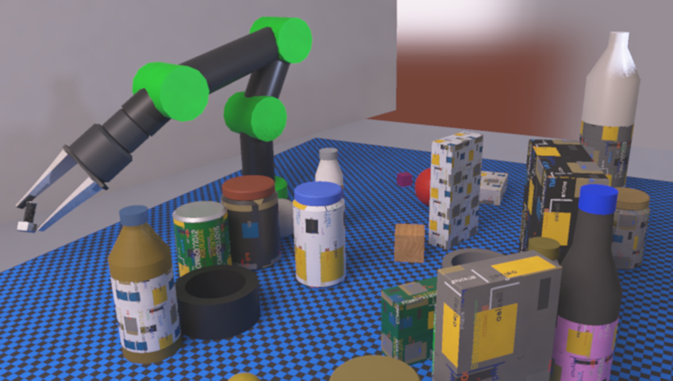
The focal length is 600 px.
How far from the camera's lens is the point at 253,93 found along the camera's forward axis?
43.39 inches

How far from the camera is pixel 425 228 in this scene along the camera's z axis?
1030 mm

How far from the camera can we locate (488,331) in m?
0.48

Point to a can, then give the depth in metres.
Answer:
(201, 236), 0.806 metres

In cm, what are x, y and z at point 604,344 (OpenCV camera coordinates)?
(23.9, 13.8, 53.5)

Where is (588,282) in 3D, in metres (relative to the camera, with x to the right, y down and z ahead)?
(0.219, 0.080, 0.521)

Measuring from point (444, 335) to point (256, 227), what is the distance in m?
0.43

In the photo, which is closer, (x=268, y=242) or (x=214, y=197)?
(x=268, y=242)

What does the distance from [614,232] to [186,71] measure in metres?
0.66

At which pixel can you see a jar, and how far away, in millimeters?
[252, 221], 861 millimeters

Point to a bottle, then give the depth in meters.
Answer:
[144, 290], 0.650 meters

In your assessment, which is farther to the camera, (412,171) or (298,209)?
(412,171)

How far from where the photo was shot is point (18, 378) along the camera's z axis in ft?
2.16

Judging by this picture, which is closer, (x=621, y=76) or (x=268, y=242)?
(x=268, y=242)

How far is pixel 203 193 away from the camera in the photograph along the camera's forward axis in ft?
4.03

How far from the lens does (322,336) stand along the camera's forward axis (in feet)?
2.38

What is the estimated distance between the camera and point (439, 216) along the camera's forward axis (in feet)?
3.09

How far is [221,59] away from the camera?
3.202 ft

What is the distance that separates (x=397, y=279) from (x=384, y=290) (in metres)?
0.20

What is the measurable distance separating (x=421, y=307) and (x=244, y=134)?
587mm
